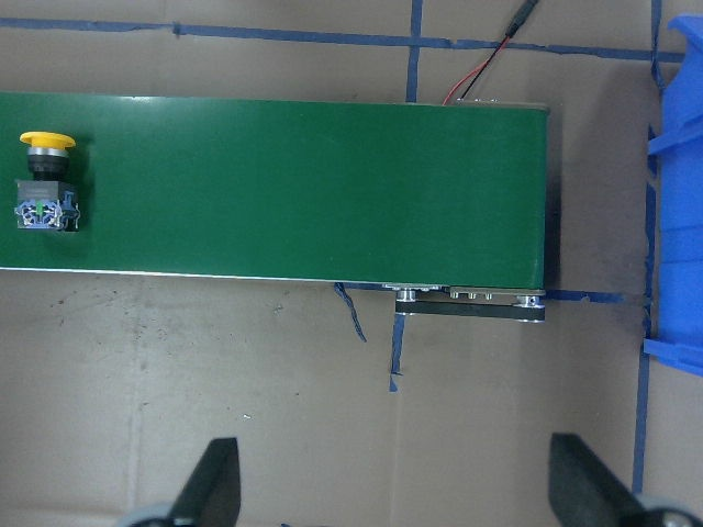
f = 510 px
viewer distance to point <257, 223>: 42.5 cm
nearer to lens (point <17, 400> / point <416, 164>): Point <416, 164>
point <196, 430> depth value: 49.2 cm
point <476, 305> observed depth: 43.0 cm
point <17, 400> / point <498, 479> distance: 47.1 cm
